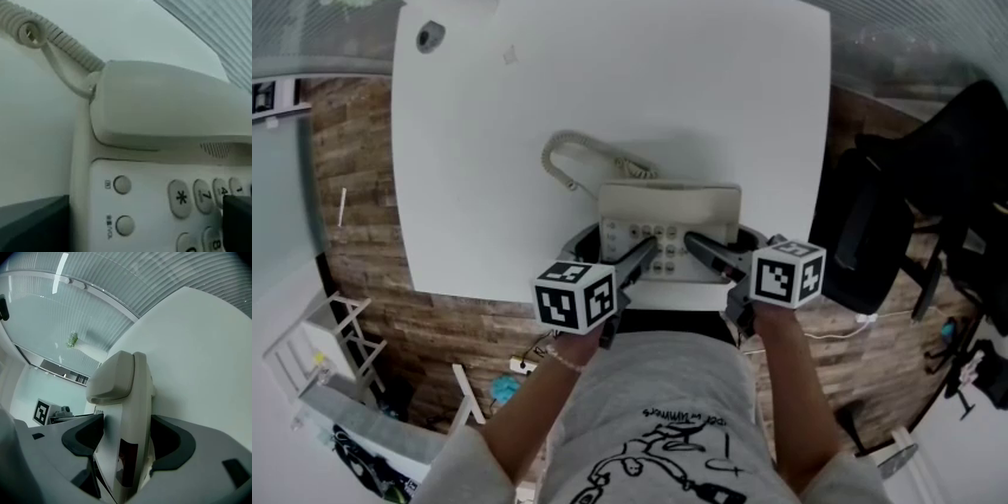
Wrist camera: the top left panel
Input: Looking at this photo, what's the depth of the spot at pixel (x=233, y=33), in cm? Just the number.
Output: 47.2
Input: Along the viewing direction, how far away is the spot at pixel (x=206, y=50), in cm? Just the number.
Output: 42.5
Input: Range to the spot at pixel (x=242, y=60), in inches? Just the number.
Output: 22.1
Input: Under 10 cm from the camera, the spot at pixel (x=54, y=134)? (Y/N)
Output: N
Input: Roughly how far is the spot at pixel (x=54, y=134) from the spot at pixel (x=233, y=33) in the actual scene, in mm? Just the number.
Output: 591
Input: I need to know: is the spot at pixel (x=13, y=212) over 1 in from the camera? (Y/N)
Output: Y
